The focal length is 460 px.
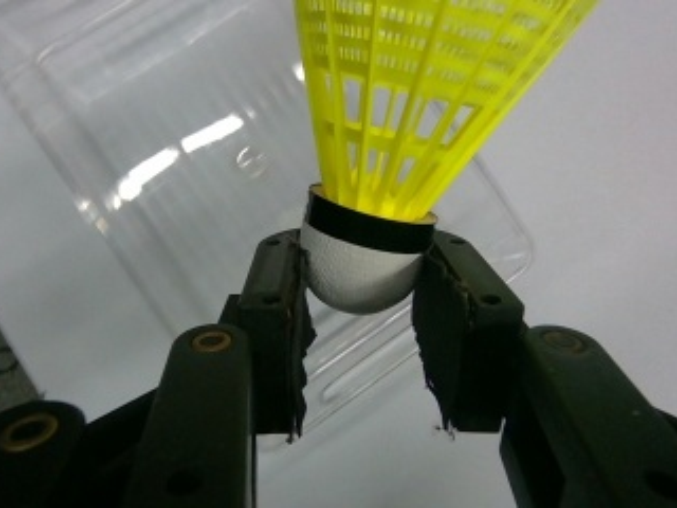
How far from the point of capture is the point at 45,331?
0.257 meters

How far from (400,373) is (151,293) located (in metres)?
0.157

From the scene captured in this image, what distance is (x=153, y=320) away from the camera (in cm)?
26.5

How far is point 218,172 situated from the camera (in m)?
0.272

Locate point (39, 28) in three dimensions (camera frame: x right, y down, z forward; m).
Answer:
(-0.176, -0.133, 0.260)

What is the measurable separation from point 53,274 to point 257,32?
0.188 meters

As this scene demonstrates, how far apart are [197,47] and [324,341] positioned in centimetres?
19.3

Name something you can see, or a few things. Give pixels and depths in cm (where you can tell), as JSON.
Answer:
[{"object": "white cork", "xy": [360, 274], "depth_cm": 9.3}, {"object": "yellow skirt", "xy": [419, 96]}, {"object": "tray", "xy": [187, 159], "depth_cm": 27.0}]

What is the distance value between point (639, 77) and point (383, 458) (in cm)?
29.7

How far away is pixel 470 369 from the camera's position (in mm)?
76

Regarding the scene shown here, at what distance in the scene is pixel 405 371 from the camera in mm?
283

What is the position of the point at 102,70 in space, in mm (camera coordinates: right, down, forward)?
(-140, -109, 265)

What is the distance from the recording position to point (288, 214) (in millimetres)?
277

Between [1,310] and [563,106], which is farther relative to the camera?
[563,106]

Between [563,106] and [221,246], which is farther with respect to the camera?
[563,106]

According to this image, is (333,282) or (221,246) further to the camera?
(221,246)

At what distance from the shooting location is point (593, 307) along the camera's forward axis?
0.300m

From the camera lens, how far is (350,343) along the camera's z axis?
0.279m
